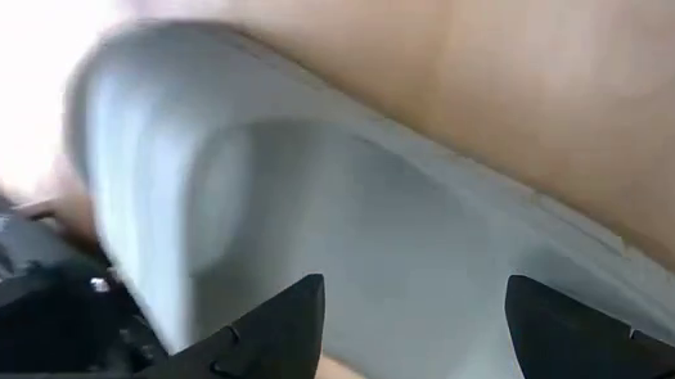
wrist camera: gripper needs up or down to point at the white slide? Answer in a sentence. Seen from the hand camera, aiming at the white slide calls for a shift up.
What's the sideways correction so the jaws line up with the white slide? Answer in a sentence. The left/right gap between the gripper fingers and the white slide measures 5.2 cm to the left.
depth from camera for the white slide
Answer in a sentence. From the viewpoint of this photo, the white slide is 14.2 cm away.
